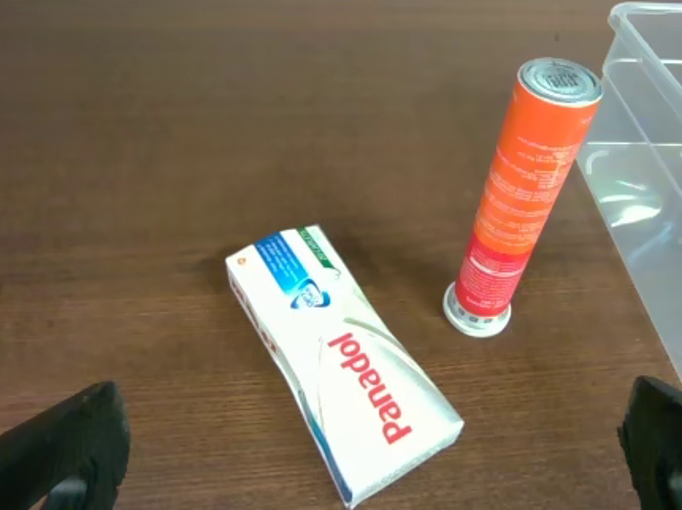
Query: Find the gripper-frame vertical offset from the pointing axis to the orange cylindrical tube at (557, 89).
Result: Up 4.0 centimeters.
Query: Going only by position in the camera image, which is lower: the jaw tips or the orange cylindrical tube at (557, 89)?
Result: The jaw tips.
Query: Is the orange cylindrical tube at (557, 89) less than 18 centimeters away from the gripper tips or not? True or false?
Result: True.
